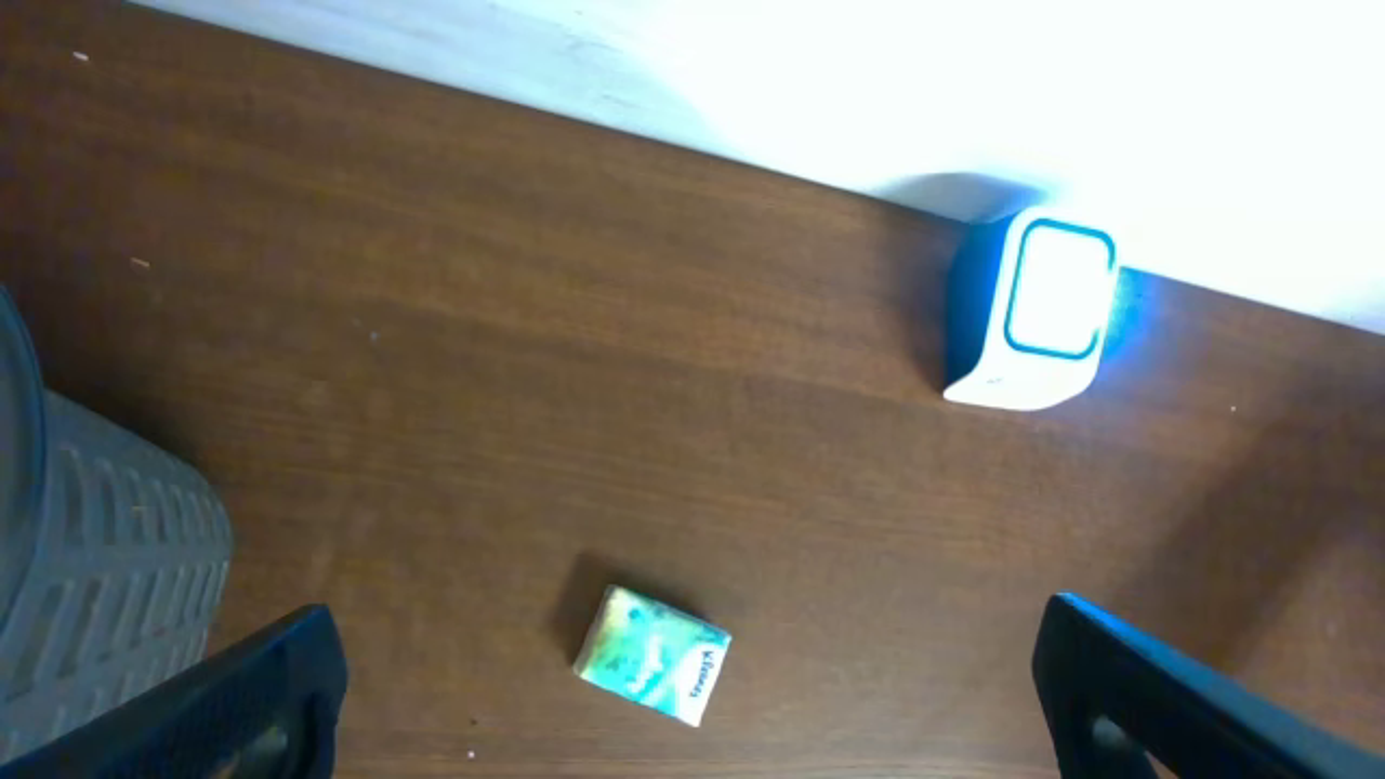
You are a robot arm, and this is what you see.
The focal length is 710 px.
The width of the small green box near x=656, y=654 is 5.4 centimetres.
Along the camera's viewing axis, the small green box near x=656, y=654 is 38.8 centimetres out.
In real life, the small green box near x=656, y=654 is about 7.7 centimetres long.
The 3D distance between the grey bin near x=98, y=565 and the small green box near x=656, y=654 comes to 25.7 centimetres.
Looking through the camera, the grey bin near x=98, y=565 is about 20.9 centimetres away.
